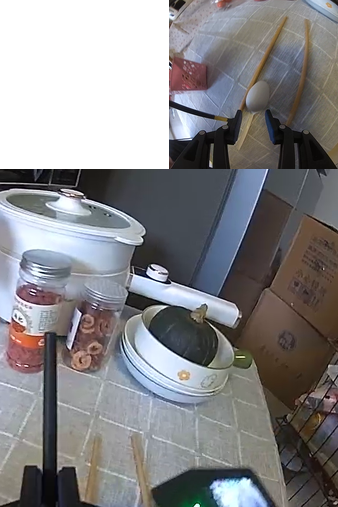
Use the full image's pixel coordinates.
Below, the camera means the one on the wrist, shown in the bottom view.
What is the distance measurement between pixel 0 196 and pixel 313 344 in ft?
3.32

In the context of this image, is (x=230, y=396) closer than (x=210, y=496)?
No

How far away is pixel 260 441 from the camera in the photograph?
49.6cm

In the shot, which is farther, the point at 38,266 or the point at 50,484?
the point at 38,266

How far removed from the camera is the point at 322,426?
0.58 metres

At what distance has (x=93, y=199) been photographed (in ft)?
2.85

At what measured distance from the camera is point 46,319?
1.224ft

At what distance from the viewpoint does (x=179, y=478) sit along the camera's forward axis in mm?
156

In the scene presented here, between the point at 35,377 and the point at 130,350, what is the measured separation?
136mm

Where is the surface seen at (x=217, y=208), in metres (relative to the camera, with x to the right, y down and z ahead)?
(0.124, -0.283, 0.724)

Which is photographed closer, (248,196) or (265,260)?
(248,196)

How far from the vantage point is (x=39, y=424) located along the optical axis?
342 mm

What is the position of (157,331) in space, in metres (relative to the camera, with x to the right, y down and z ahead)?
(-0.015, -0.008, 0.452)

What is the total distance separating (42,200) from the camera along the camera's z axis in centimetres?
47.9

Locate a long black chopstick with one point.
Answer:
(48,397)

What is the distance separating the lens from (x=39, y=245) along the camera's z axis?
0.39m

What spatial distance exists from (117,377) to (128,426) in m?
0.09

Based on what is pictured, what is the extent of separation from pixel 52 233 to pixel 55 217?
4.5cm
